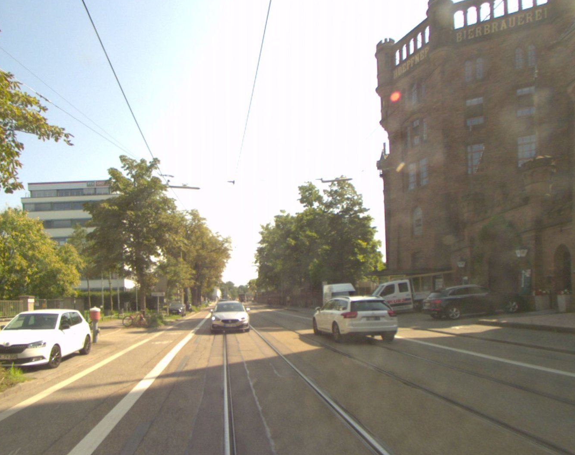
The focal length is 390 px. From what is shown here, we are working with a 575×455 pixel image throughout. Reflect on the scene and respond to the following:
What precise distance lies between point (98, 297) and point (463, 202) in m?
51.3

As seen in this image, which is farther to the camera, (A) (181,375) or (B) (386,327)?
(B) (386,327)

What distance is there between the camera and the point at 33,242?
24631mm

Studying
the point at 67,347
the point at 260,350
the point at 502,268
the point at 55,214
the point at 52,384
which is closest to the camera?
the point at 52,384

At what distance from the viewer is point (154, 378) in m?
7.67

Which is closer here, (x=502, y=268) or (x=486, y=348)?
(x=486, y=348)

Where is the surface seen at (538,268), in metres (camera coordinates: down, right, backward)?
(2.23, 11.89, -21.63)

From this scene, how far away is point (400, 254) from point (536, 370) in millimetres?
28002

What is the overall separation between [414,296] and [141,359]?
21.6 metres

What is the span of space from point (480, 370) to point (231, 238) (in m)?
48.3

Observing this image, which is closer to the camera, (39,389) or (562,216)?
(39,389)

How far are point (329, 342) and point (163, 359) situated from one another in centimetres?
589

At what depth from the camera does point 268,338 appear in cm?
1492

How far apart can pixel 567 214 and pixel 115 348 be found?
2056cm

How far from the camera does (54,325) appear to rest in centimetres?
927

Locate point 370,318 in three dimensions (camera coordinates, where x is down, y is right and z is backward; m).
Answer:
(2.50, 2.14, -11.00)

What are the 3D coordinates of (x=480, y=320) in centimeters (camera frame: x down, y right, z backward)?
(450, 880, -1988)

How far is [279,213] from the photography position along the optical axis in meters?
67.6

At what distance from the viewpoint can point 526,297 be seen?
22050 millimetres

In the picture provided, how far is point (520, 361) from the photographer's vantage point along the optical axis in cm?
981

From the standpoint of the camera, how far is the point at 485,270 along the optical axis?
90.2 feet

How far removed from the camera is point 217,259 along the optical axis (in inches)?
2166

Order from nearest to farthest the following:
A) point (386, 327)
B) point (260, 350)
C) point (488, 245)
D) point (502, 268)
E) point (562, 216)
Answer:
point (386, 327), point (260, 350), point (562, 216), point (488, 245), point (502, 268)
